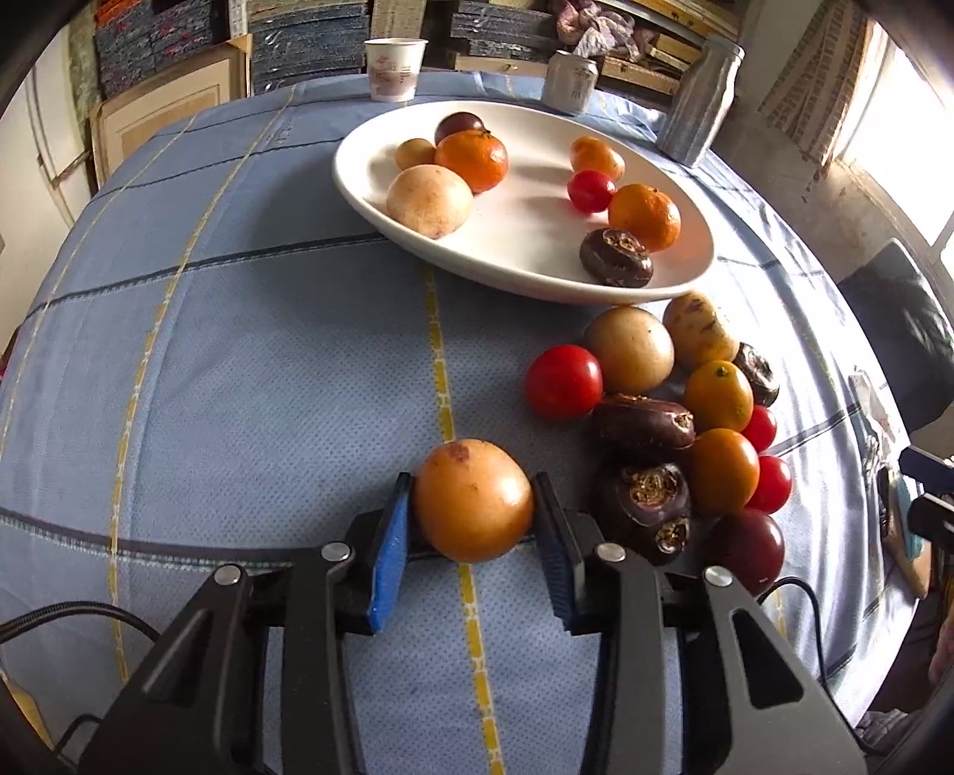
Query: Turn the image a quarter turn anticlockwise: which of the round orange fruit located at <641, 208> or the red tomato located at <564, 380> is then nearer the left-hand edge?
(A) the red tomato
(B) the round orange fruit
Result: B
Query: If y coordinates were measured upward from the bottom edge of the photo, which of the red tomato located at <564, 380> or the round orange fruit located at <641, 208> would have the larger y?
(A) the red tomato
(B) the round orange fruit
Result: B
